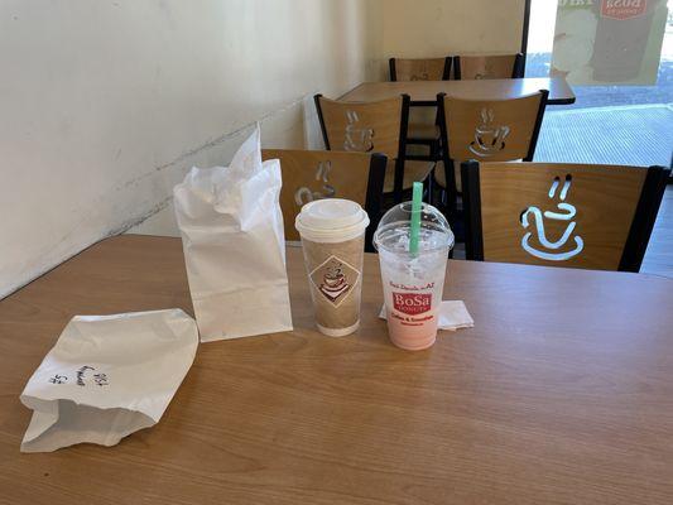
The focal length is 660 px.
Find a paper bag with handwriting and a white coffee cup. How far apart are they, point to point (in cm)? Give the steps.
Paper bag with handwriting: at (107, 378), depth ≈ 76.1 cm
White coffee cup: at (333, 261), depth ≈ 80.8 cm
Offset in the image plane ≈ 29.1 cm
Depth offset = 80.8 − 76.1 = 4.7 cm
Distance = √(offset in the image plane² + depth offset²) = √(29.1² + 4.7²) = 29.5 cm
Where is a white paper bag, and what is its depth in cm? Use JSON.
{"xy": [235, 245], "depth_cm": 81.2}
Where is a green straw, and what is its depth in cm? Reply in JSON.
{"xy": [416, 219], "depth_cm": 79.2}
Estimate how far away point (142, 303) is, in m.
0.964
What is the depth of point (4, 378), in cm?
82.8
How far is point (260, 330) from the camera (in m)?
0.877
